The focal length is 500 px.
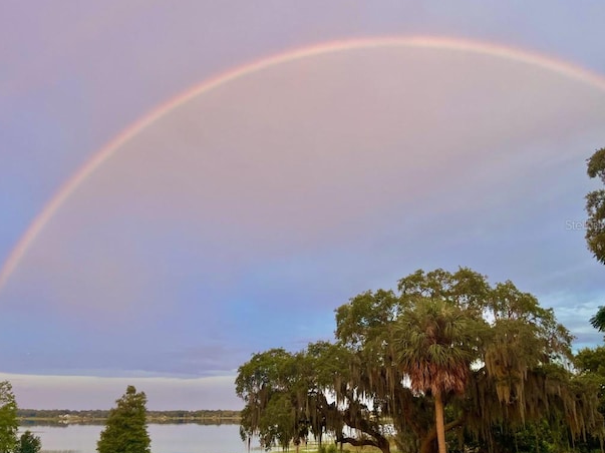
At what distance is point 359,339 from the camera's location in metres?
27.2

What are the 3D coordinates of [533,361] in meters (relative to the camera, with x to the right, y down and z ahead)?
(9.92, 5.81, 21.38)

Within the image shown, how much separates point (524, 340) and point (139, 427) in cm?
3062

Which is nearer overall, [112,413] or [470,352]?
[470,352]

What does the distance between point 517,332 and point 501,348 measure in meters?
1.62

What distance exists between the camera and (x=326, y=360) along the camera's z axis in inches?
1011

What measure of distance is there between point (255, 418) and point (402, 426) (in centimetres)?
798

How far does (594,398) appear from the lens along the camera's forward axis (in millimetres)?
22286

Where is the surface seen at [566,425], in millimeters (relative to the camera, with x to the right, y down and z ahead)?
(12508, 9446, 23588)

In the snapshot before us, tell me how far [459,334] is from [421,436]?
28.0 ft

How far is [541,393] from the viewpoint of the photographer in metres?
21.9

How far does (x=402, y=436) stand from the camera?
29.3 metres

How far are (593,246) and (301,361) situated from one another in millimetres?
15190

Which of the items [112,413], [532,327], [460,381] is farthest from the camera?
[112,413]

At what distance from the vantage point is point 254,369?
28476 mm

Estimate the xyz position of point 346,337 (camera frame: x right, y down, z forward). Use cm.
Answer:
(244, 614, 2745)

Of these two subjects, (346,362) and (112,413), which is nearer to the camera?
(346,362)

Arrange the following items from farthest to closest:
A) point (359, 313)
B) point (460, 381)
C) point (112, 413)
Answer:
point (112, 413)
point (359, 313)
point (460, 381)

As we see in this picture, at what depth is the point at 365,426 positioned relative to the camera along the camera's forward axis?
2666 centimetres

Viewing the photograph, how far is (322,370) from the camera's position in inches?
981

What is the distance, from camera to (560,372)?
72.8 ft

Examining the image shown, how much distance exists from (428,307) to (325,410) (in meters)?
9.47

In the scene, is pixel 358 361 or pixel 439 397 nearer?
pixel 439 397
